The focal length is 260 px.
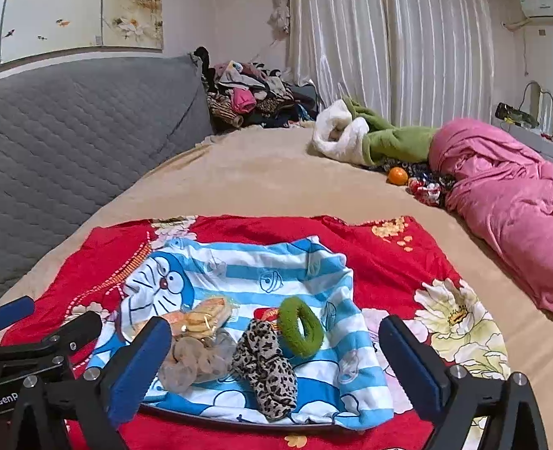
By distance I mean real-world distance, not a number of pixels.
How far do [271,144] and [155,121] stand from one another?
0.57m

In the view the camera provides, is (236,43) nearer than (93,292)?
No

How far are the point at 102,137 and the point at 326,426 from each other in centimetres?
104.3

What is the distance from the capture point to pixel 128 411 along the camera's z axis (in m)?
0.06

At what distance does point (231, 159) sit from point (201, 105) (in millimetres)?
759

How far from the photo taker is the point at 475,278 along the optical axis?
36.0 cm

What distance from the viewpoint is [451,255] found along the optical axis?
1.373 feet

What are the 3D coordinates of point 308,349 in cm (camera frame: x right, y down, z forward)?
(3.4, 13.0, 24.5)

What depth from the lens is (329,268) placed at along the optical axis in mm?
327

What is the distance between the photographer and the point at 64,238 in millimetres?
589

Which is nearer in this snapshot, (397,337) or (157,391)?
(397,337)

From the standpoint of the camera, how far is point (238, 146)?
1176mm

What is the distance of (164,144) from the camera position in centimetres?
112.0

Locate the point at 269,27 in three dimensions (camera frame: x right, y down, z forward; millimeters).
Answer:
(-71, -1961, 1971)

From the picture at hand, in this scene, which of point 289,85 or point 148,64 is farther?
point 289,85

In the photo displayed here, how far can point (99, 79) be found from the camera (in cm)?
71.2

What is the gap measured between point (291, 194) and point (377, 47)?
2138 millimetres

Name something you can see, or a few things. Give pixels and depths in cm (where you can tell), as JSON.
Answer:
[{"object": "leopard-print scrunchie", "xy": [269, 366], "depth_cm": 21.6}, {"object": "grey quilted headboard", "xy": [51, 129]}, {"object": "green fuzzy hair tie", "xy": [300, 326]}, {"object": "small red packet", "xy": [269, 314], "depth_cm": 27.9}, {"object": "pink quilt", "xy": [528, 220]}]
